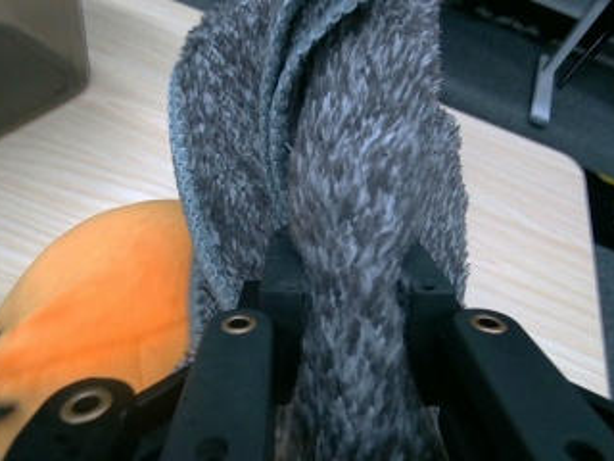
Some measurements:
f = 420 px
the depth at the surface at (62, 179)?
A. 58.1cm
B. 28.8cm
B.
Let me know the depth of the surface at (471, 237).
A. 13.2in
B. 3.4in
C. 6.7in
A.
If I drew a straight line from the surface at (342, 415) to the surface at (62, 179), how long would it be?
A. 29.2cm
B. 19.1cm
A.
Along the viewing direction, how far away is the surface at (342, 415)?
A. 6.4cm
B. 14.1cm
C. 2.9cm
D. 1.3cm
A.
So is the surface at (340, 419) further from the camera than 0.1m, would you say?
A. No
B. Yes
A.
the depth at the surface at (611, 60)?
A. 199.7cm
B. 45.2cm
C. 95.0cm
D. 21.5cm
A.
